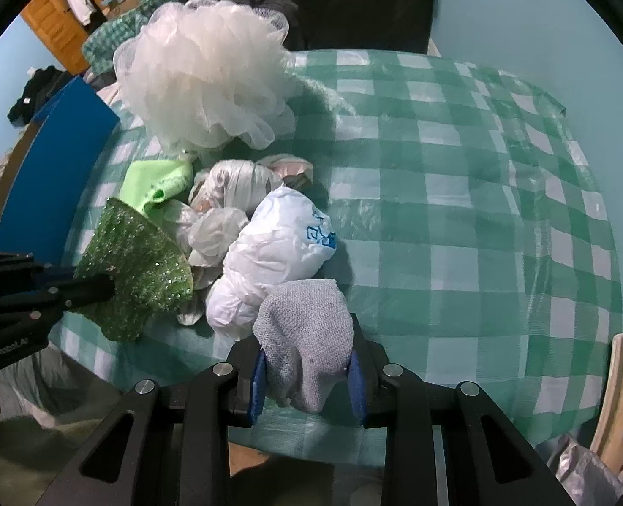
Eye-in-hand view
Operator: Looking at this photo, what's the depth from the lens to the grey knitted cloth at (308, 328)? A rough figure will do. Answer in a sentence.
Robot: The camera sees the grey knitted cloth at (308, 328) at a depth of 10cm.
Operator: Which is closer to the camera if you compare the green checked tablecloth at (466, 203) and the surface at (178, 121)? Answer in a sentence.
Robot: Between the surface at (178, 121) and the green checked tablecloth at (466, 203), the nearer to the camera turns out to be the surface at (178, 121).
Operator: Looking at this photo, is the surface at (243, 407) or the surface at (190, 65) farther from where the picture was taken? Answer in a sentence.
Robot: Of the surface at (243, 407) and the surface at (190, 65), the one farther from the camera is the surface at (190, 65).
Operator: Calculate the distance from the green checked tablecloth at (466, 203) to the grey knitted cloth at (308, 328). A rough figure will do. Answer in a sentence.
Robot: The distance separating the green checked tablecloth at (466, 203) and the grey knitted cloth at (308, 328) is roughly 15cm.
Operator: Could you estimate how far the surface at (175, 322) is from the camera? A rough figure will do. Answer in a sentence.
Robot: The camera is separated from the surface at (175, 322) by 17cm.
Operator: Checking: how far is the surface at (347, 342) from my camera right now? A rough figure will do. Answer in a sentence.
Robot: The depth of the surface at (347, 342) is 9cm.
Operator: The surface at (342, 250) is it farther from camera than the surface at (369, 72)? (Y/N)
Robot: N
